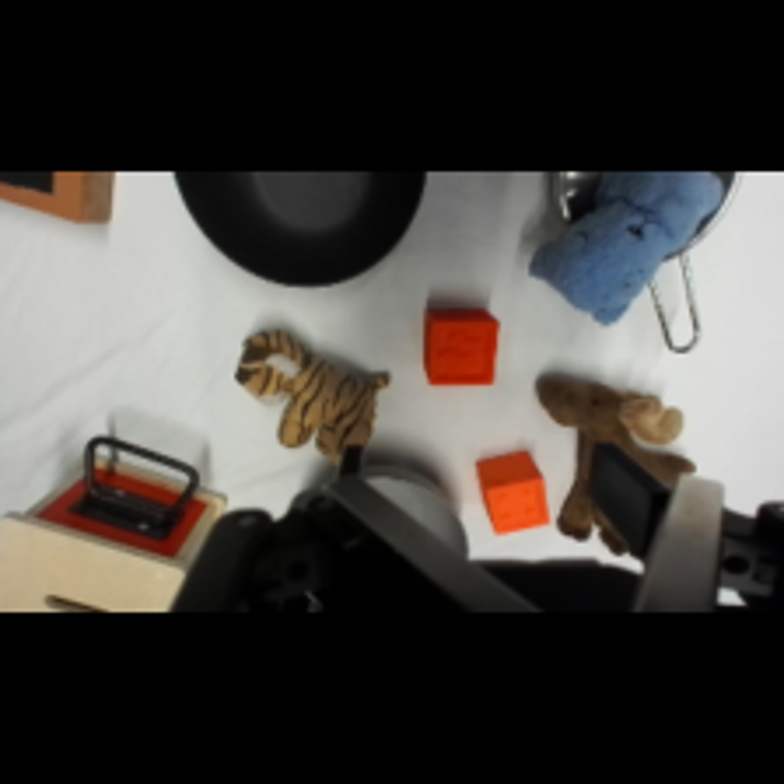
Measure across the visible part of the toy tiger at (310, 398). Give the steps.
True span ≈ 12.8 cm
Edges: (238, 369), (374, 425)
Span in pixels = sqrt((374 - 238)^2 + (425 - 369)^2) = 147 px
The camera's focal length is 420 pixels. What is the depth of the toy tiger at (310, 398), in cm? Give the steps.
Depth = focal length * true span / span in pixels = 420 * 12.8 / 147 = 36.6 cm
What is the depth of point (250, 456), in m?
0.45
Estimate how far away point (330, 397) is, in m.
0.37
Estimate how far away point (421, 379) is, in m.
0.42
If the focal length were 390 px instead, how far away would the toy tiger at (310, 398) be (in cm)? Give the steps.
Depth = focal length * true span / span in pixels = 390 * 12.8 / 147 = 34.0 cm
